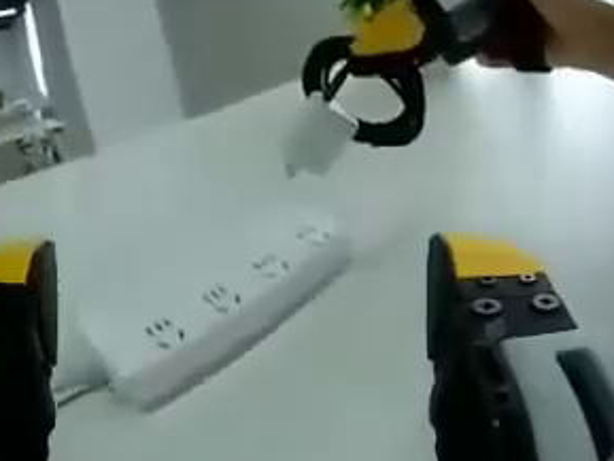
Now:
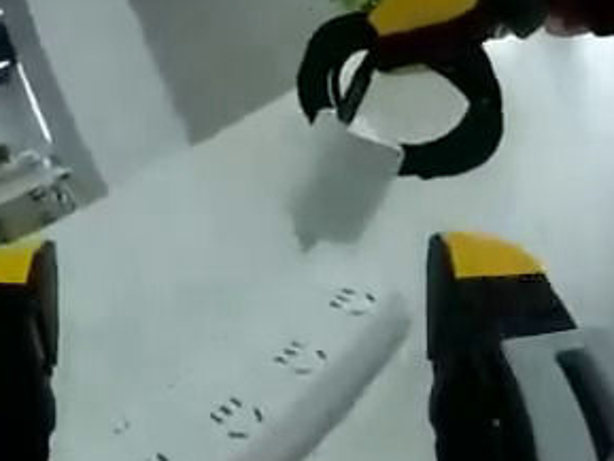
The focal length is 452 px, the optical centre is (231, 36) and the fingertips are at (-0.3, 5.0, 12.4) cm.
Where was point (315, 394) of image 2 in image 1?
[280, 291]
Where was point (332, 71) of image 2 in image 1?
[324, 69]
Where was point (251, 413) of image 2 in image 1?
[233, 298]
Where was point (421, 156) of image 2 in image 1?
[372, 130]
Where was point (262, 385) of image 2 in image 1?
[241, 280]
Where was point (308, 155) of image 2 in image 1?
[299, 115]
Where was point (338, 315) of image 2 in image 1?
[301, 243]
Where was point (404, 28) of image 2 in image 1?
[368, 53]
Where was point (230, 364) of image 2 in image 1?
[216, 264]
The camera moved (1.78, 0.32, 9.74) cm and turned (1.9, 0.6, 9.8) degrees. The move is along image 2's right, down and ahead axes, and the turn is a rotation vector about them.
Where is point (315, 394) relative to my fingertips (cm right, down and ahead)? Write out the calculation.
Same point in image 1: (280, 291)
Lens distortion: too large to triangulate
Depth: about 15.5 cm
Right of the camera: about 3.8 cm
Down from the camera: about 16.3 cm
From the fingertips = (right, down, depth) - fingertips = (3.8, 16.3, 15.5) - (-0.3, 5.0, 12.4) = (4.1, 11.3, 3.1) cm
Would closing now pinch that exact spot? no
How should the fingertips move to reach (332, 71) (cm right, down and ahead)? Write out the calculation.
Same point in image 1: (324, 69)
Lens distortion: small
Without the rotation = (324, 69) rotated by (-1.9, -0.6, -9.8) degrees = (325, 68)
Parallax in x = 325 - 332 = -7 px, too small to triangulate
Depth: about 19.8 cm
Right of the camera = (x - centre x) * depth / focal length = (332 - 231) * 19.8 / 452 = 4.4 cm
Down from the camera = (y - centre y) * depth / focal length = (71 - 36) * 19.8 / 452 = 1.5 cm
From the fingertips = (right, down, depth) - fingertips = (4.4, 1.5, 19.8) - (-0.3, 5.0, 12.4) = (4.7, -3.5, 7.4) cm
Would closing now pinch that exact spot? no
